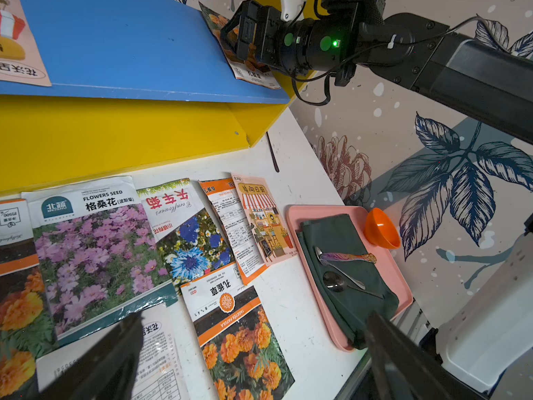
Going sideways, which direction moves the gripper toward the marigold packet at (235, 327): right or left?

left

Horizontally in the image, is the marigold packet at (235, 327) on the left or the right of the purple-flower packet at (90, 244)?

right

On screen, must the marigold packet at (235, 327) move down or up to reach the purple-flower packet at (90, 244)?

up

